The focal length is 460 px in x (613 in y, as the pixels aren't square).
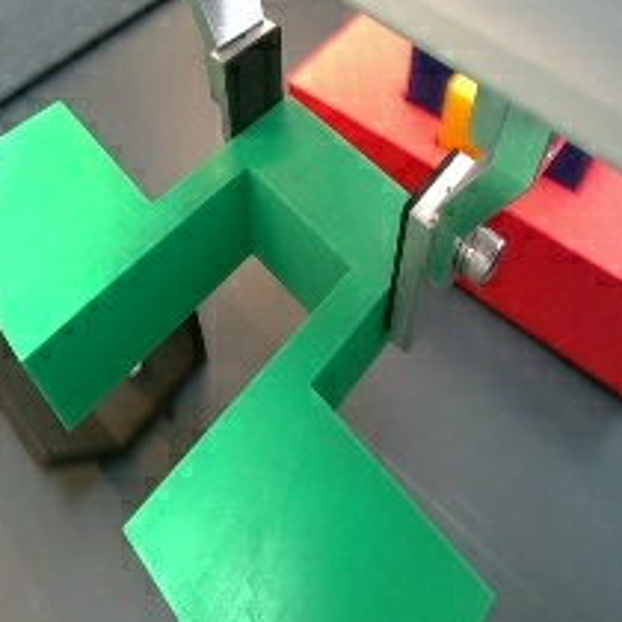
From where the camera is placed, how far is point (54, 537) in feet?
0.689

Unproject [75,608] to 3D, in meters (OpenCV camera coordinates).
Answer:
(-0.103, 0.098, 0.195)

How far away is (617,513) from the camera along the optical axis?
21.3 cm

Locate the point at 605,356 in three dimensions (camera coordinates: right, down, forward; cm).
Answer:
(14.8, 1.7, 23.3)

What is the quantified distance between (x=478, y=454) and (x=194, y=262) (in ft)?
0.519

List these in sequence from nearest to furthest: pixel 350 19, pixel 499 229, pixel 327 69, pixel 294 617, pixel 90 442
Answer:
pixel 294 617, pixel 90 442, pixel 499 229, pixel 327 69, pixel 350 19

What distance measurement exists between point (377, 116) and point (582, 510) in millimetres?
185

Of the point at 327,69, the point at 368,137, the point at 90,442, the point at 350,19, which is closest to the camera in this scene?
the point at 90,442

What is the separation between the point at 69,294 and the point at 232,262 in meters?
0.056

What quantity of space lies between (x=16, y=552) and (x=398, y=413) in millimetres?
190

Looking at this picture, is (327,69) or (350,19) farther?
(350,19)

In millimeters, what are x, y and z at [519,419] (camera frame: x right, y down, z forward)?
(107, 42, 236)

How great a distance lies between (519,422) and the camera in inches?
9.28

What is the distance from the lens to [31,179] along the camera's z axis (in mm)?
142

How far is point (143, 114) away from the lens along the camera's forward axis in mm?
367

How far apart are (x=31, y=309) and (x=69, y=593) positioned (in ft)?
0.414

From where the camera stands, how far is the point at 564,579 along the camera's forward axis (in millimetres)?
199

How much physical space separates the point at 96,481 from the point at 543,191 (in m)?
0.249

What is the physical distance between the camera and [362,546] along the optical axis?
0.326ft

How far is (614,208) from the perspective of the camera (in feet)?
0.755

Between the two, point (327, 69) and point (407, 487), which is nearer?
point (407, 487)

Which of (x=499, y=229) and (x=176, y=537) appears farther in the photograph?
(x=499, y=229)

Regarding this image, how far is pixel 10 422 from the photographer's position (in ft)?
0.652
